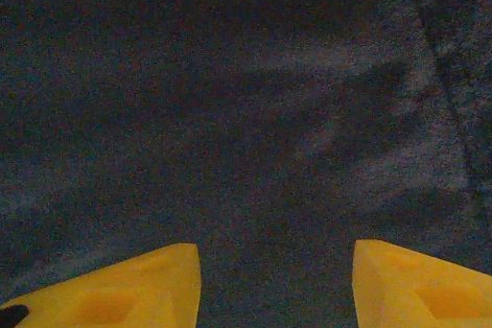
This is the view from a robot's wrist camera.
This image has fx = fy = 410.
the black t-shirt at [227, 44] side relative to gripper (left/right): left
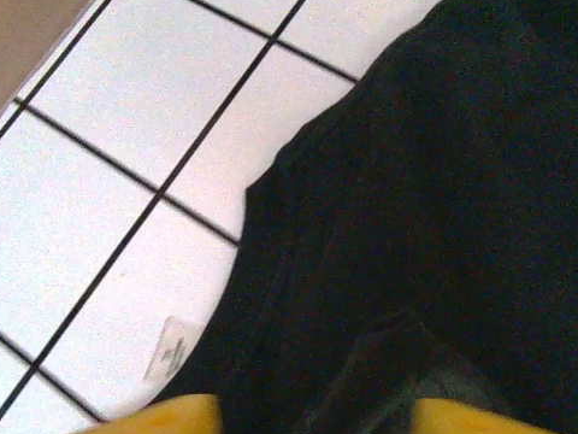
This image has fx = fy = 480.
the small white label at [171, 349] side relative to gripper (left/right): left
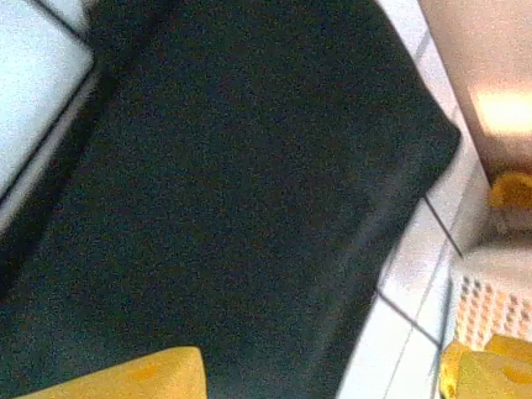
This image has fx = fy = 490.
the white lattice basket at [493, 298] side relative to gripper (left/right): right
